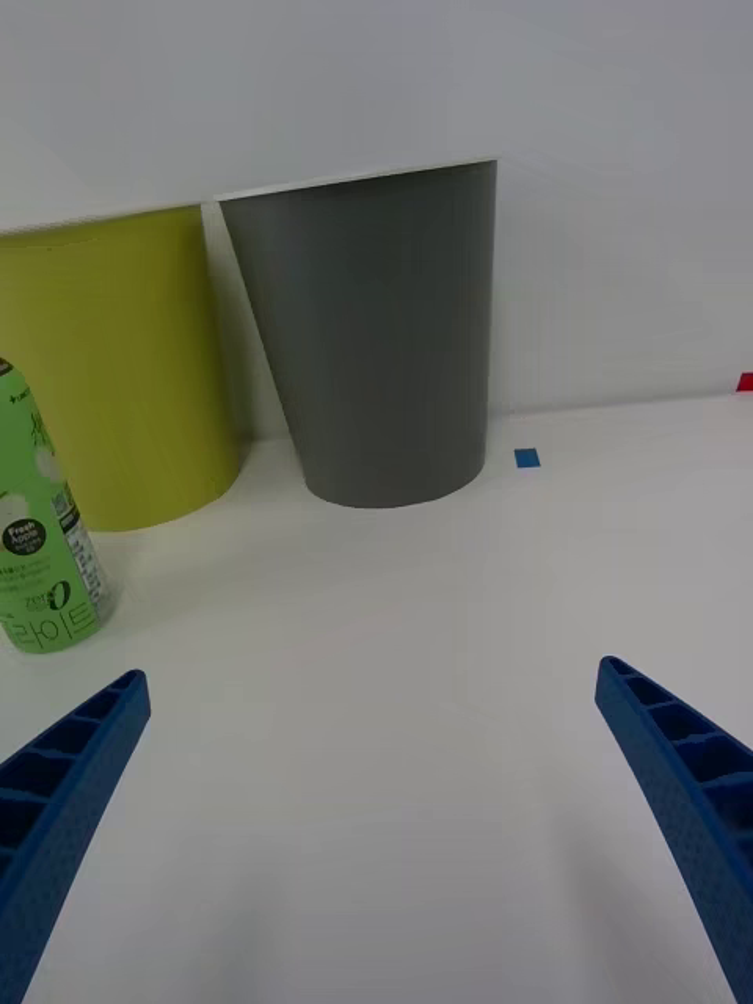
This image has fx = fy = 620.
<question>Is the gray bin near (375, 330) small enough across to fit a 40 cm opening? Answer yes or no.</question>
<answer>yes</answer>
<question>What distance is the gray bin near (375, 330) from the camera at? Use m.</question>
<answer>approximately 0.402 m</answer>
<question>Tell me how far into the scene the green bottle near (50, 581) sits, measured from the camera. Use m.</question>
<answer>approximately 0.348 m</answer>
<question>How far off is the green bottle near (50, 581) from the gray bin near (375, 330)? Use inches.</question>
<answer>approximately 9.8 in</answer>
